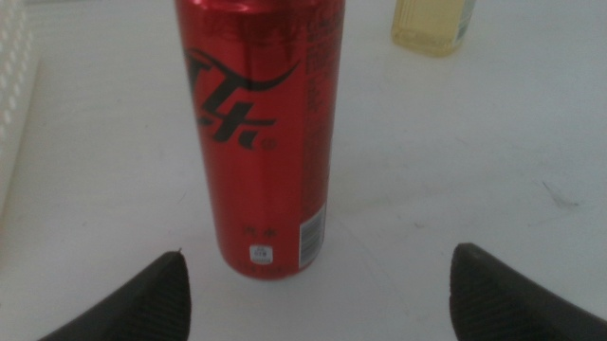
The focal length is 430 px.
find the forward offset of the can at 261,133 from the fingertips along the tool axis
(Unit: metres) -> Approximately 0.040 metres.
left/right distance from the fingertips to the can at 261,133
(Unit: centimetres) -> 1.8 centimetres to the left or so.
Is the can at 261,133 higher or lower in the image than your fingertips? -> In the image, the can at 261,133 appears higher than the fingertips.
